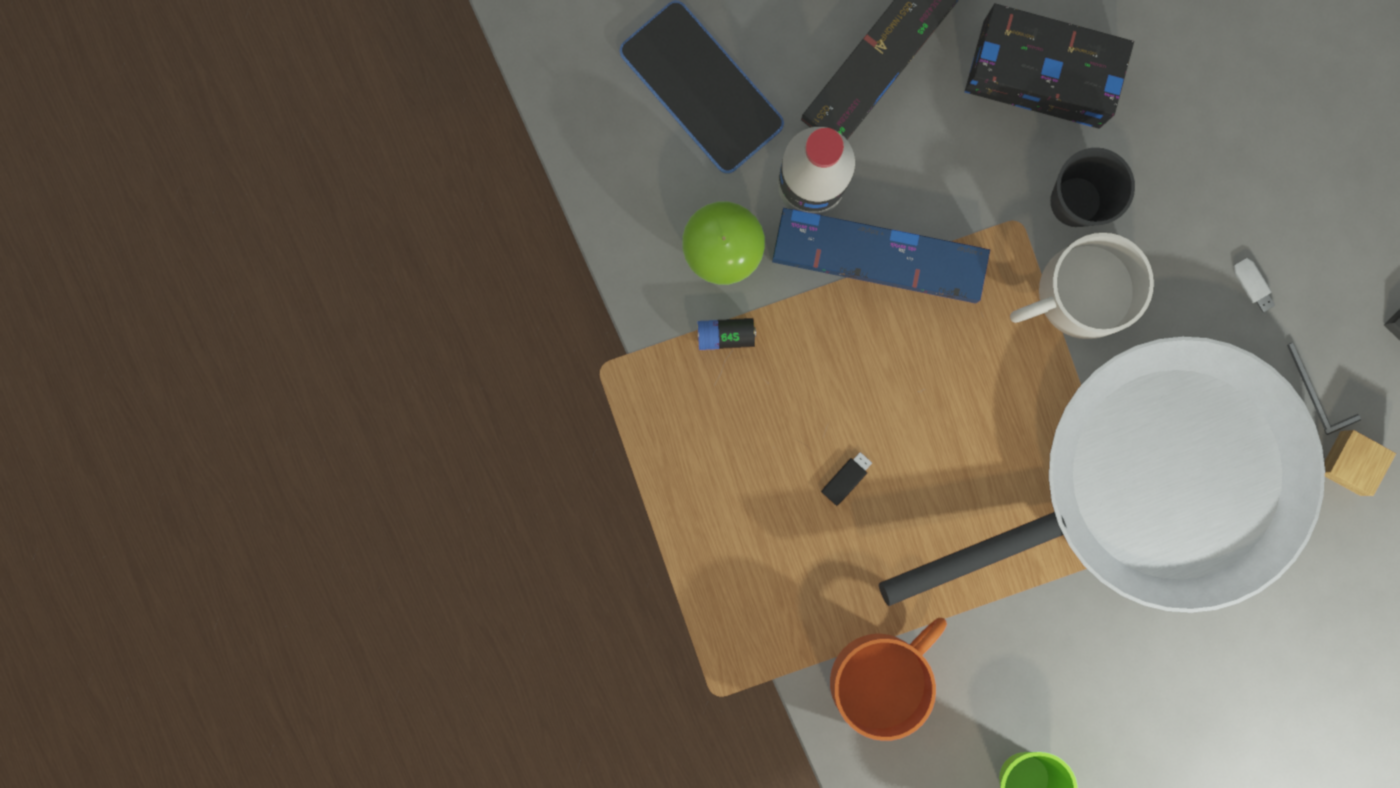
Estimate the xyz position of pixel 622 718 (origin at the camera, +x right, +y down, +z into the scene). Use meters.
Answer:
(-0.094, 0.395, 2.909)

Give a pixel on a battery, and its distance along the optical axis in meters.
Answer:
(726, 333), 2.105 meters

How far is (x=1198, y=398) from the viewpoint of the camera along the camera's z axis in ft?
6.971

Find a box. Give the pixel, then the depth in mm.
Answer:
(1049,66), 2059 mm

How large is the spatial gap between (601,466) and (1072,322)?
98.9 centimetres

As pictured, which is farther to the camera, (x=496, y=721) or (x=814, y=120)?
(x=496, y=721)

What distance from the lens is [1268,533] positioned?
6.943 ft

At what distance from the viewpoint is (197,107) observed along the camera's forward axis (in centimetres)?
293.8

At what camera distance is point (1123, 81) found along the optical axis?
2.059m

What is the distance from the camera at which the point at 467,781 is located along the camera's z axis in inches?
114.39

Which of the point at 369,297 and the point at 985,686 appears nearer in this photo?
the point at 985,686

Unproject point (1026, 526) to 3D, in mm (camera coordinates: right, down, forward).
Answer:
(284, 115, 2079)

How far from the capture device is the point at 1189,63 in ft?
7.025

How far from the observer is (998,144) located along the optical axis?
213.8cm

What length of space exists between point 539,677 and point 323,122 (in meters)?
0.730

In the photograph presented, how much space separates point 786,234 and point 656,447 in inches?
8.72

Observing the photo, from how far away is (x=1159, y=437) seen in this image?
2123 millimetres

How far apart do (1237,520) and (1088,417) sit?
0.527 ft
